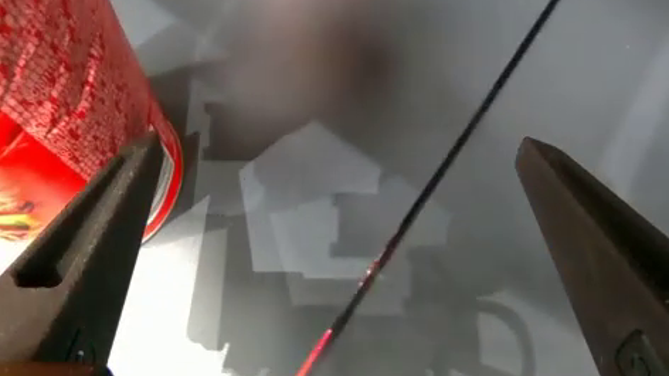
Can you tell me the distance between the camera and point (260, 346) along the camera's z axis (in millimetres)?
166

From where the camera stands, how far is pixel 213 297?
0.557ft

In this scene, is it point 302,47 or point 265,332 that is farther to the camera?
point 302,47

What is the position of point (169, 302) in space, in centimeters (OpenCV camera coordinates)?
(-5.9, 4.1, 16.7)

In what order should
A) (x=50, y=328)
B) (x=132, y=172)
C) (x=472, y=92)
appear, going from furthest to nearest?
(x=472, y=92)
(x=132, y=172)
(x=50, y=328)

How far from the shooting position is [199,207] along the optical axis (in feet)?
0.591

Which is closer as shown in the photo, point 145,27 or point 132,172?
point 132,172

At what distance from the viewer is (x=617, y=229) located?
94 mm

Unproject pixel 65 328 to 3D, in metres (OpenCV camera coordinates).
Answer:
(-0.041, 0.022, 0.071)

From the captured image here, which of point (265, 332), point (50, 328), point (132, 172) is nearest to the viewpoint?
point (50, 328)

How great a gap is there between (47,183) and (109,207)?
28 millimetres

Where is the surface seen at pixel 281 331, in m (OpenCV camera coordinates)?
(-0.019, 0.051, 0.169)

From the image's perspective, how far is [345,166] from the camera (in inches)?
7.57

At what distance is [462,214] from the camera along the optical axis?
0.191m

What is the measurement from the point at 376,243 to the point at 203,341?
0.073 meters

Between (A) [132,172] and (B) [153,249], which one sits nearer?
(A) [132,172]

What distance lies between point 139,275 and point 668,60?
255mm

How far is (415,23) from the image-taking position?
0.220 m

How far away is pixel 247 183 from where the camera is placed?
186mm

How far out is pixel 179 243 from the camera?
0.175 m

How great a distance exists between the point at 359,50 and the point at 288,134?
5.4 cm

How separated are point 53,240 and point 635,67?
0.813 ft

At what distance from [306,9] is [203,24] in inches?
1.94
